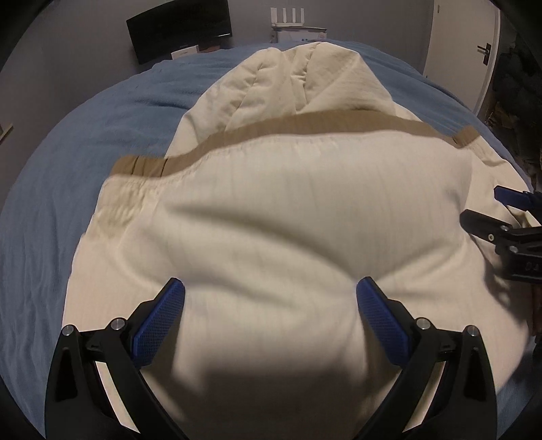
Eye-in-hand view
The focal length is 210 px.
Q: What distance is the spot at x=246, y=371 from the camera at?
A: 85 mm.
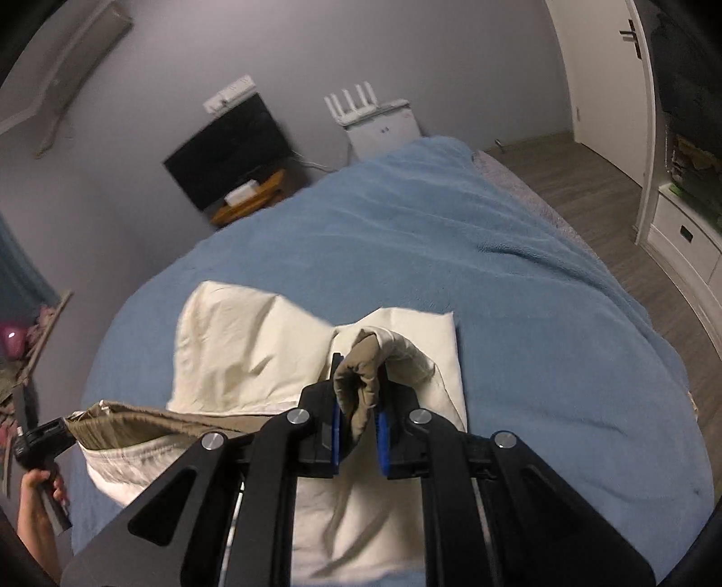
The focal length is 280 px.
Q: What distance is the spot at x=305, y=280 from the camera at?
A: 505 mm.
